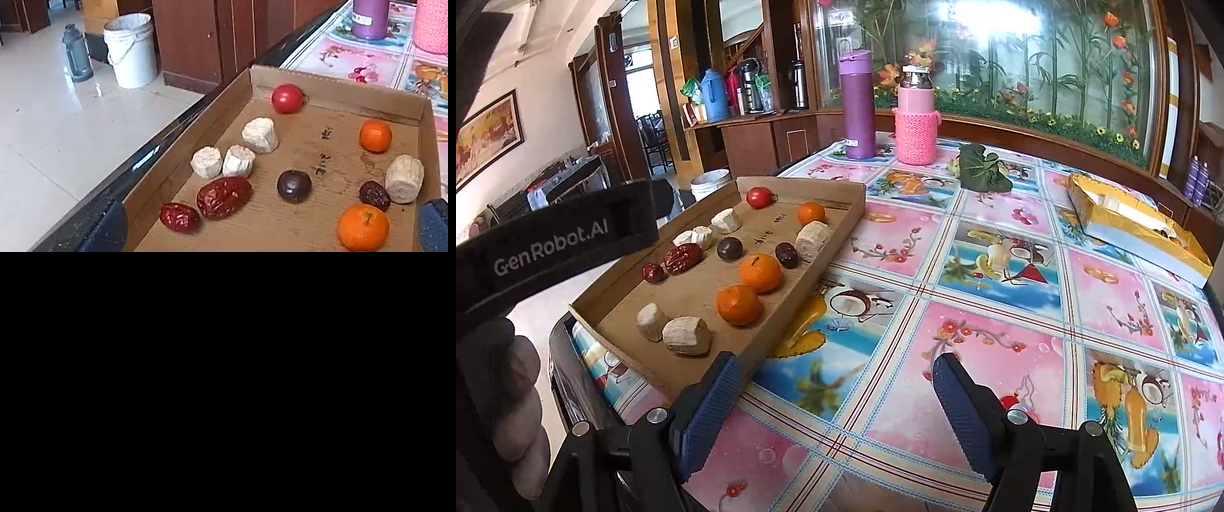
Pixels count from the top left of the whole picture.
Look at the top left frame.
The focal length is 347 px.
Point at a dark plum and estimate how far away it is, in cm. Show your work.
Pixel: (293, 186)
Opposite edges: (276, 186), (311, 186)
Span in pixels = 311 - 276 = 35 px
True span: about 2.8 cm
Distance = focal length * true span / span in pixels = 347 * 2.8 / 35 = 27.8 cm
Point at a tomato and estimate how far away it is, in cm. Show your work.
Pixel: (288, 98)
Opposite edges: (270, 98), (305, 98)
Span in pixels = 305 - 270 = 35 px
True span: about 3.7 cm
Distance = focal length * true span / span in pixels = 347 * 3.7 / 35 = 36.7 cm
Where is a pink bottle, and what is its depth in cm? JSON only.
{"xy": [442, 2], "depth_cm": 46.7}
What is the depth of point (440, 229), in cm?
8.9
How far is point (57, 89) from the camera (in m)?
1.925
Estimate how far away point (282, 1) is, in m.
1.553
